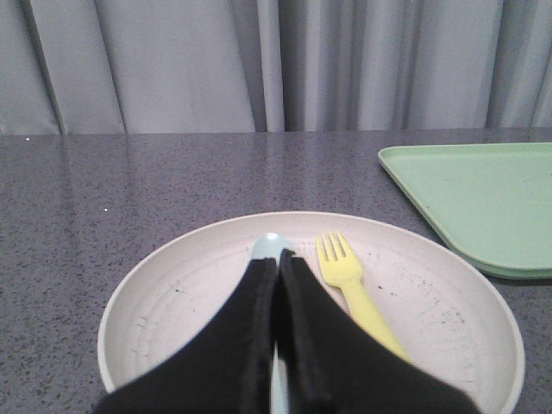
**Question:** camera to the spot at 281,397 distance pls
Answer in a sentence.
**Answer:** The depth of the spot at 281,397 is 4.4 inches.

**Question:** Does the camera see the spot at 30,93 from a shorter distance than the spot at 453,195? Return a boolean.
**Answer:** False

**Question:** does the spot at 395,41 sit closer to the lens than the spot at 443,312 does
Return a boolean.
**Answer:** False

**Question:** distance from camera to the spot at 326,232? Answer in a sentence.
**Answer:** The distance from the camera to the spot at 326,232 is 12.2 inches.

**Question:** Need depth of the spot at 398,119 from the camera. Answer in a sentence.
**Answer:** Relative to the camera, the spot at 398,119 sits at a depth of 26.2 inches.

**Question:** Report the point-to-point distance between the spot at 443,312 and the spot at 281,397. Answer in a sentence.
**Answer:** A string stretched from the spot at 443,312 to the spot at 281,397 would measure 6.3 inches.

